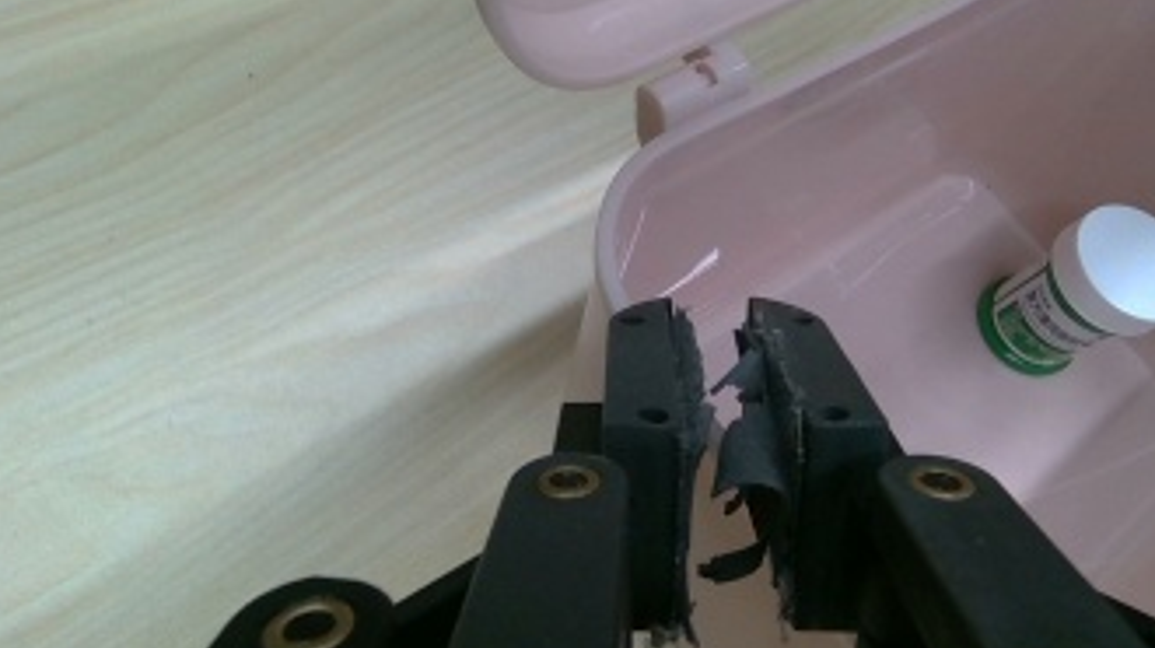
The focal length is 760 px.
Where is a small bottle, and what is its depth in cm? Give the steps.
Location: (1107, 285)
Endpoints: (1057, 239), (1104, 333)
Size in pixels = sqrt((1104 - 1057)^2 + (333 - 239)^2) = 105 px
True size ≈ 3.2 cm
Depth = focal length * true size / size in pixels = 760 * 3.2 / 105 = 23.2 cm
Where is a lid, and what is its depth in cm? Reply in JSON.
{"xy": [600, 12], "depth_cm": 12.5}
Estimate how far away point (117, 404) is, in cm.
21.1
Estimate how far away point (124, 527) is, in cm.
20.0
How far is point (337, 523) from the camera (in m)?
0.211
